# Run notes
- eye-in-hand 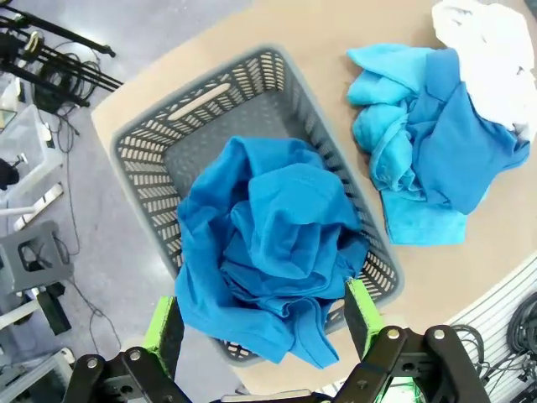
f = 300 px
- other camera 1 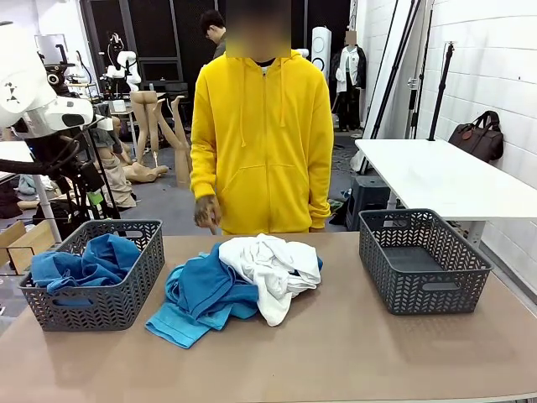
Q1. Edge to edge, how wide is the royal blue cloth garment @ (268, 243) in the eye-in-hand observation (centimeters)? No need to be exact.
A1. 22 cm.

